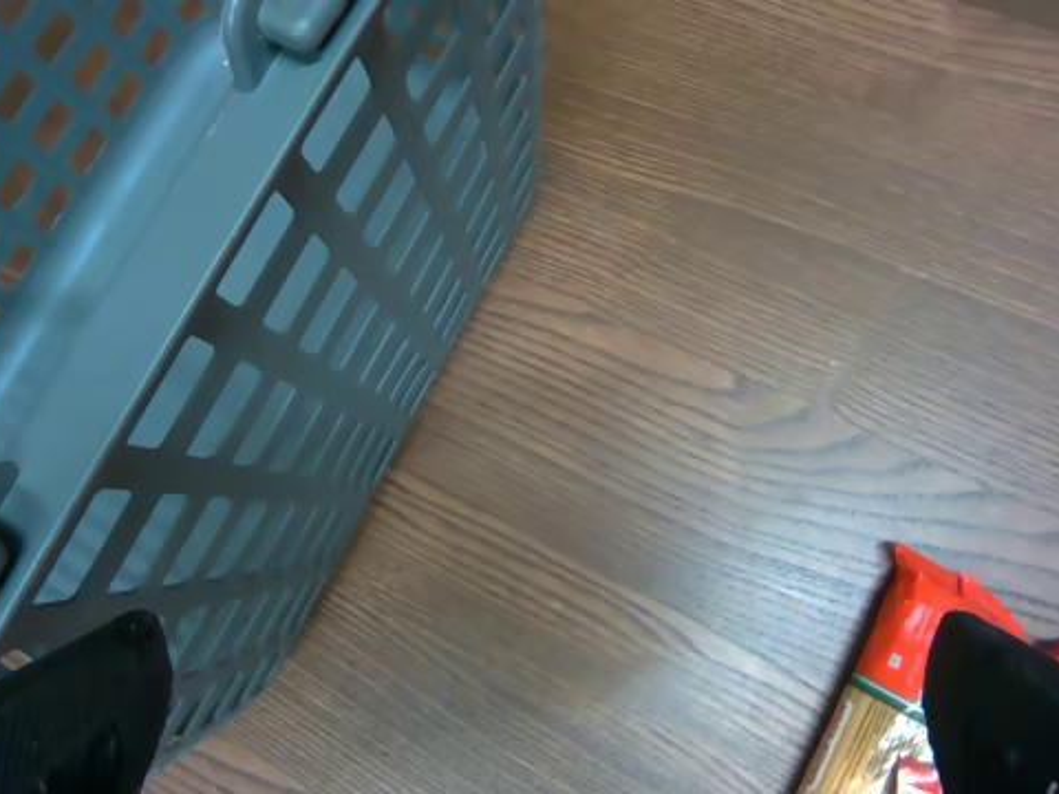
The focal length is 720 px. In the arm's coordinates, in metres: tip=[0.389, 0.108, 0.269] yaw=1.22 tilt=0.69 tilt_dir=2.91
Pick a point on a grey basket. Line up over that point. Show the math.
Grey basket: pixel (173, 212)
Where the gripper would land: (586, 590)
Error right in the image ≈ -0.060 m
Error up in the image ≈ 0.068 m
Image right, in the arm's axes = (cos(yaw), sin(yaw)) = (cos(1.22), sin(1.22)) = (0.344, 0.939)
Image up, in the arm's axes = (-sin(yaw), cos(yaw)) = (-0.939, 0.344)
Move = error right × image right + error up × image up = -0.060 × (0.344, 0.939) + 0.068 × (-0.939, 0.344) = (-0.084, -0.033) m
New position = tip + move = (0.389, 0.108) + (-0.084, -0.033) = (0.305, 0.075) m
Distance to move = √((-0.084)² + (-0.033)²) = 0.090 m
Lined up before moving (within 0.02 m)? 0.090 ≥ 0.02, so no
